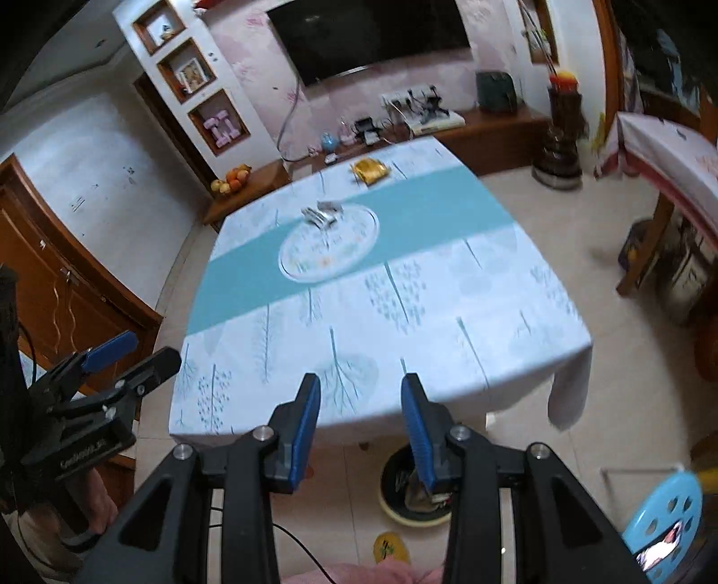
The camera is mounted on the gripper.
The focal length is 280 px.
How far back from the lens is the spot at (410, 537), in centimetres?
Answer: about 63.6 centimetres
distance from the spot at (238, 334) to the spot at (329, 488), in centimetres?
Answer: about 71.1 centimetres
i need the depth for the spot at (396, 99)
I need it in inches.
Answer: about 52.6 inches
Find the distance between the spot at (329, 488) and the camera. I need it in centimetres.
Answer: about 81.2 centimetres
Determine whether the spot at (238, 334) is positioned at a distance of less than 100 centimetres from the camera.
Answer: yes
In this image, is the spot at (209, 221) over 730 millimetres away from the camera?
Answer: yes
